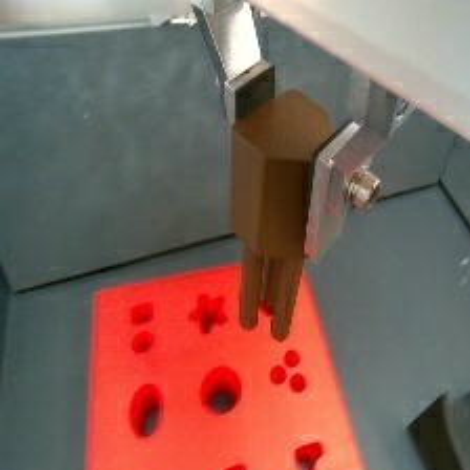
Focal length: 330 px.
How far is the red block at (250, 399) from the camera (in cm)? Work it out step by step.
Real size ≈ 23.5 cm
Edges: (89, 399), (343, 399)
Apparent size = 343 − 89 = 254 px
Distance = focal length × real size / apparent size = 330 × 23.5 / 254 = 30.5 cm
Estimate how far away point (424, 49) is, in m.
0.066
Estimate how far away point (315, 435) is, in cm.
29.8
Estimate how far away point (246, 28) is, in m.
0.126
